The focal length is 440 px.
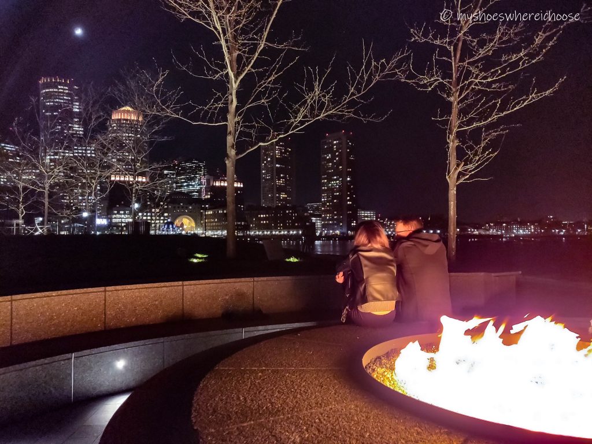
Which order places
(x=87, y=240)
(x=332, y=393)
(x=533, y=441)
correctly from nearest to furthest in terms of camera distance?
(x=533, y=441) → (x=332, y=393) → (x=87, y=240)

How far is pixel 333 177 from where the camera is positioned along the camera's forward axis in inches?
2928

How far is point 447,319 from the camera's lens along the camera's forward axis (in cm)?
422

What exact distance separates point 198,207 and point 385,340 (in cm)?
6734

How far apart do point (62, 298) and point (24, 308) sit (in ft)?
1.71

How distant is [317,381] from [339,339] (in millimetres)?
1610

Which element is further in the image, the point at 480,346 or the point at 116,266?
the point at 116,266

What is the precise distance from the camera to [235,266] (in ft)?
40.4

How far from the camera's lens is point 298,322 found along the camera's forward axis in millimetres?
7719

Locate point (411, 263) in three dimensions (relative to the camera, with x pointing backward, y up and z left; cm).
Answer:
(-558, -53, -147)

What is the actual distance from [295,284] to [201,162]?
48.5 meters

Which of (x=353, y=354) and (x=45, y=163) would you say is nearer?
(x=353, y=354)

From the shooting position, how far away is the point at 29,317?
20.6 ft

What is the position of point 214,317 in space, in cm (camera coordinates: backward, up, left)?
(-812, -178, 152)

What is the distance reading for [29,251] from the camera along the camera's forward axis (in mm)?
15727

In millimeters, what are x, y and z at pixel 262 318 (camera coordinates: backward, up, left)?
(-7945, -1763, 605)

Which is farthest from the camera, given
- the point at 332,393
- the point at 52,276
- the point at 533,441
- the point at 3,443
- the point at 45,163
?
the point at 45,163

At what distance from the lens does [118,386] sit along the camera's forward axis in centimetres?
596

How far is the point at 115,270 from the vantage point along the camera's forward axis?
1235 cm

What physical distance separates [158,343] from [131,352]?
0.39m

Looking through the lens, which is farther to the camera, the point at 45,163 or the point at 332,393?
the point at 45,163

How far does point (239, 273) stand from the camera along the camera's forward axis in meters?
10.7

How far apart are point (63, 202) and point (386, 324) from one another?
1220 inches
